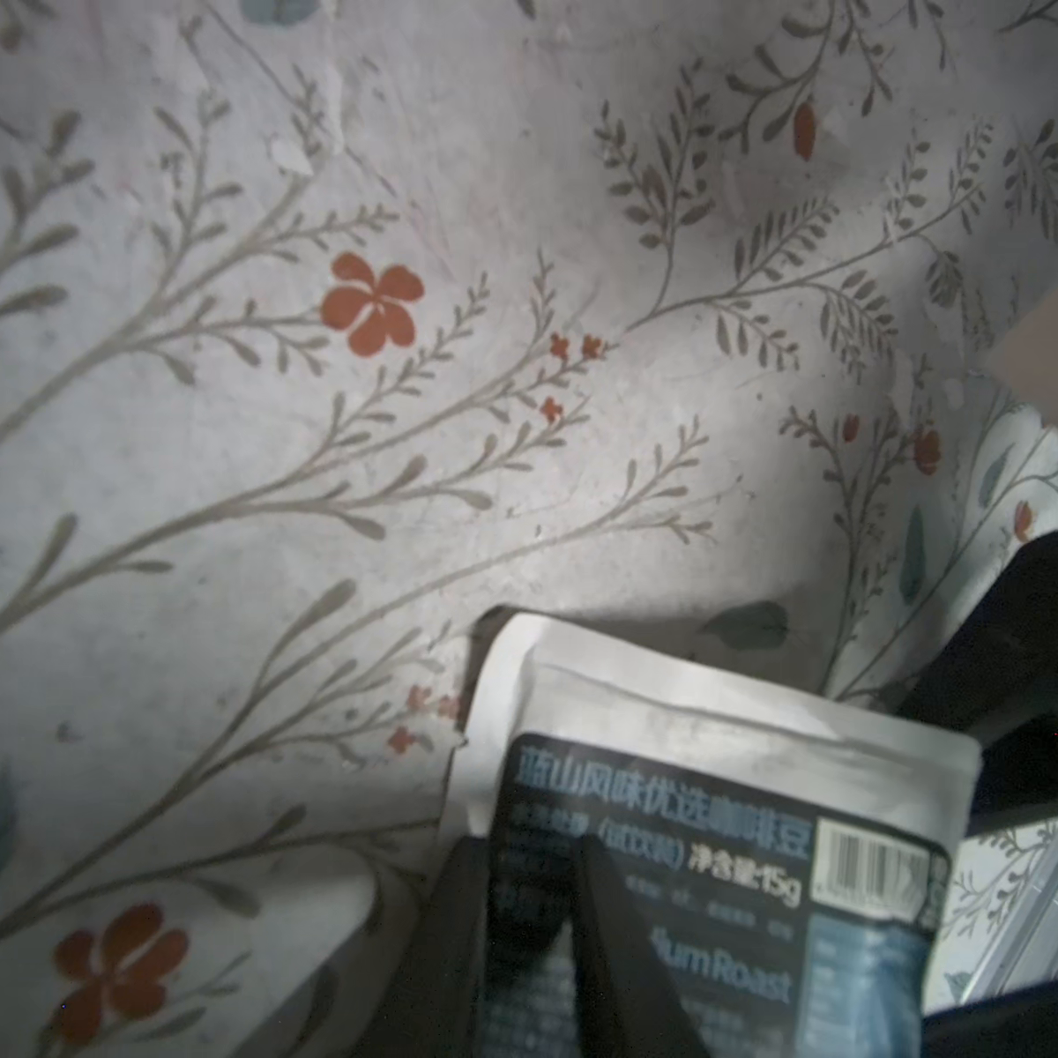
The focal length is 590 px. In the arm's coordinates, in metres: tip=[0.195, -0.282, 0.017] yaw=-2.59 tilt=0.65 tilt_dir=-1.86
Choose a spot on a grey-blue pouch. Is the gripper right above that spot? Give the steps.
Grey-blue pouch: at (732, 823)
Where the gripper would land: (523, 862)
Offset right in the picture ~ 0.028 m
Offset up in the picture ~ 0.007 m
Picture right, in the arm's axes = (cos(yaw), sin(yaw)) = (cos(-2.59), sin(-2.59)) = (-0.852, -0.524)
Picture up, in the arm's axes = (-sin(yaw), cos(yaw)) = (0.524, -0.852)
Move = offset right * picture right + offset up * picture up = 0.028 * (-0.852, -0.524) + 0.007 * (0.524, -0.852) = (-0.020, -0.021) m
New position = tip + move = (0.195, -0.282) + (-0.020, -0.021) = (0.175, -0.303) m
Length of the move = sqrt((-0.020)**2 + (-0.021)**2) = 0.029 m
Lined up (within 0.02 m)? 0.029 >= 0.02, so no
